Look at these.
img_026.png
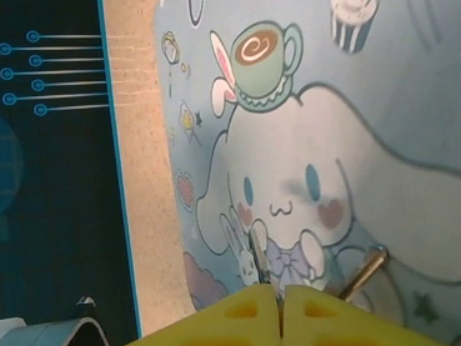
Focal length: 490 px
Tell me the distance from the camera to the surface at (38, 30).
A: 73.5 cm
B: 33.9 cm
A
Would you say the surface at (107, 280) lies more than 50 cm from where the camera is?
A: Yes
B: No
A
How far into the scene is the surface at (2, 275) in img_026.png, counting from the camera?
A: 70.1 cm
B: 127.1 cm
A
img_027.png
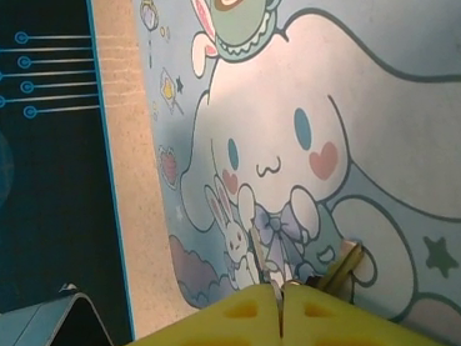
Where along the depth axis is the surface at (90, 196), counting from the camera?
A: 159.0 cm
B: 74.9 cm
B
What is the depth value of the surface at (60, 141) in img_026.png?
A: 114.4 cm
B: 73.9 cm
B
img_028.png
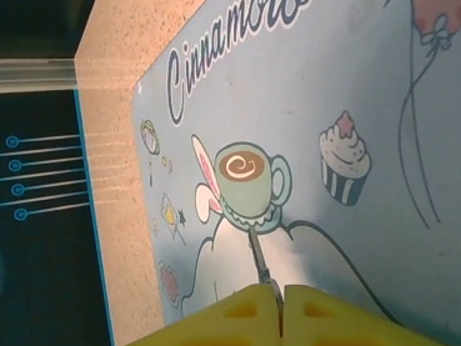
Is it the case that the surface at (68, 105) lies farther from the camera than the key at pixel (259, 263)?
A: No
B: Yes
B
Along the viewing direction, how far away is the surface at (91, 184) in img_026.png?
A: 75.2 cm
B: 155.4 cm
A
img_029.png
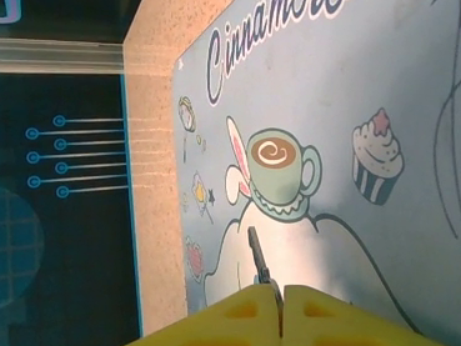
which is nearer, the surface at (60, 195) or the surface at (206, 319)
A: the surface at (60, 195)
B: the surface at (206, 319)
B
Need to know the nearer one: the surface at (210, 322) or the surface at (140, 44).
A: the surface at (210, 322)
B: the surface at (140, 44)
A
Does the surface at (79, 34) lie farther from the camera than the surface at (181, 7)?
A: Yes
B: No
A
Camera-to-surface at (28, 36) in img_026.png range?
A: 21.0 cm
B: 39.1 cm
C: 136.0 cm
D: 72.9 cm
D
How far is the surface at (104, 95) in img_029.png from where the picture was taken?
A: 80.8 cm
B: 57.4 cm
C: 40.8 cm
A
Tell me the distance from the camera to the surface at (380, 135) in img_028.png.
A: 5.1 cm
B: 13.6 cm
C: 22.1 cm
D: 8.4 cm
D
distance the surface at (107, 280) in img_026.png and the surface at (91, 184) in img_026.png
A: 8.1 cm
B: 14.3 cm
B
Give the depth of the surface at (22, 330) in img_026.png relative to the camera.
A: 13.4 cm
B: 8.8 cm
A
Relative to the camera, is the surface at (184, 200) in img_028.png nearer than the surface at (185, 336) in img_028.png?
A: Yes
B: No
B
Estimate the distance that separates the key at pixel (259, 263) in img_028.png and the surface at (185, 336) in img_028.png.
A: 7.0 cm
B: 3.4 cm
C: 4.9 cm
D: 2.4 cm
C
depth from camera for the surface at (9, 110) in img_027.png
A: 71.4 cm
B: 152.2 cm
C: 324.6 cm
A
